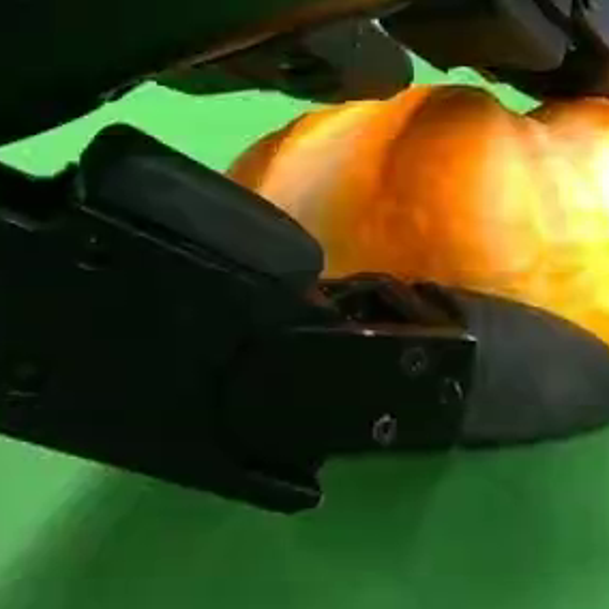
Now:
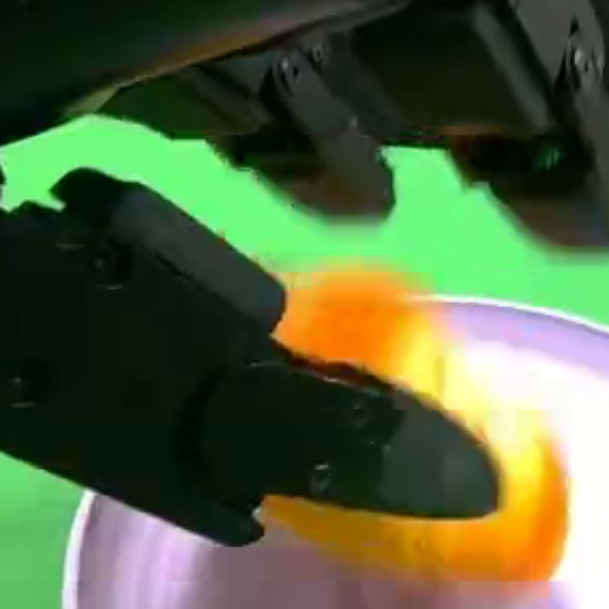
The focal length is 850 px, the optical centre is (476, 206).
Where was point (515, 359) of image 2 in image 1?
out of view
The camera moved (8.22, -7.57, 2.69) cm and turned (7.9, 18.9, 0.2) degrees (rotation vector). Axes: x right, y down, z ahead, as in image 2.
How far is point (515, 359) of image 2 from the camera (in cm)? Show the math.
Match in image 1: out of view, so can't triangulate
Estimated depth ≈ 29.8 cm
